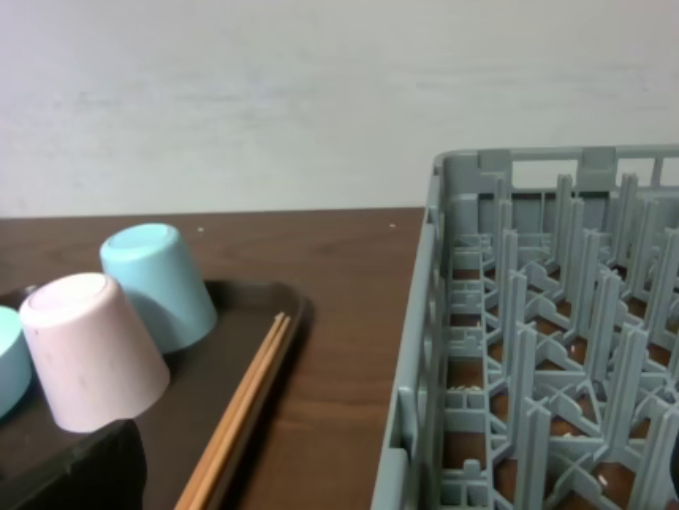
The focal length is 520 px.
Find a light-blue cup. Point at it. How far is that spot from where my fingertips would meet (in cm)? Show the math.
Where the fingertips would meet: pixel (410, 462), depth ≈ 9.5 cm
Light-blue cup: pixel (147, 260), depth ≈ 36.7 cm
Ahead = object depth - fingertip depth = 36.7 - 9.5 = 27.2 cm
Right of the fingertips ≈ -18.9 cm
Down from the fingertips ≈ -4.4 cm
Straight-line distance = sqrt(ahead^2 + right^2 + down^2) = sqrt(27.2^2 + (-18.9)^2 + (-4.4)^2) = 33.4 cm
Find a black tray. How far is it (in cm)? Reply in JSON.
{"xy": [24, 439], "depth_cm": 32.6}
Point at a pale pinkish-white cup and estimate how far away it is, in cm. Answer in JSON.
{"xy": [97, 361], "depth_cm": 31.4}
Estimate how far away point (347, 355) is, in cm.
38.4
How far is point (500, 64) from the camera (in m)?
0.533
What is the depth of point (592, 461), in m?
0.268
